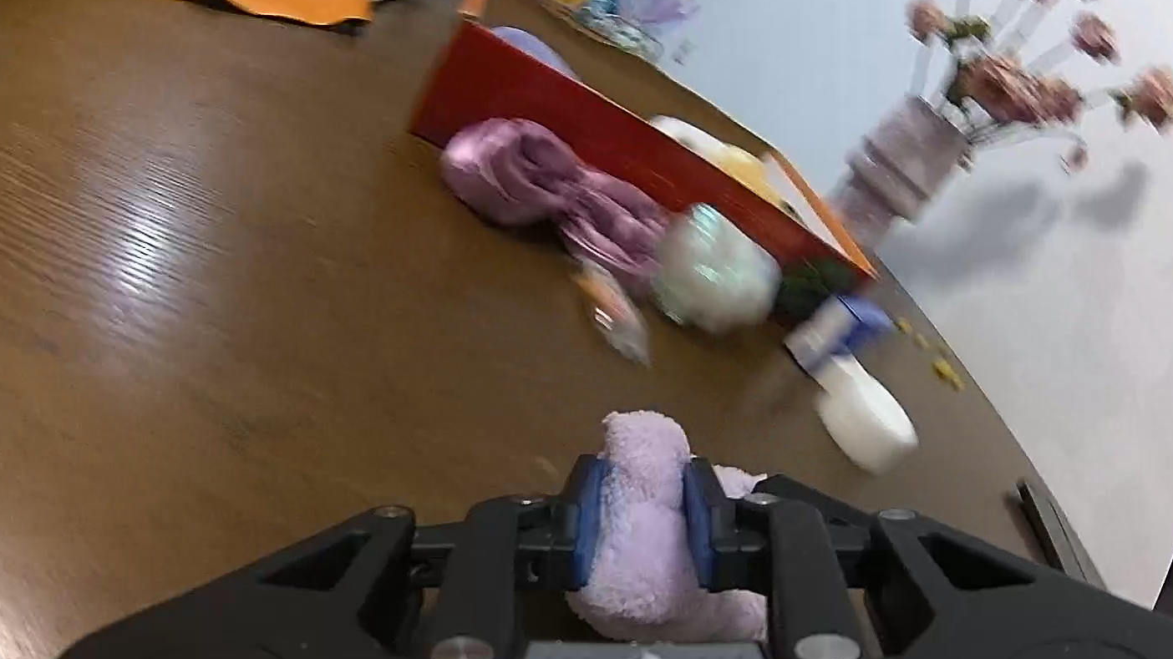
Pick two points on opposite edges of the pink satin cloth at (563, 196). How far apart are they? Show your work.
True size ≈ 12.2 cm
Edge pixels: (450, 140), (658, 244)
Apparent size = sqrt((658 - 450)^2 + (244 - 140)^2) = 233 px
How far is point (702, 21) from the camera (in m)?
1.998
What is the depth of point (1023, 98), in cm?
66.0
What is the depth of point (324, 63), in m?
0.310
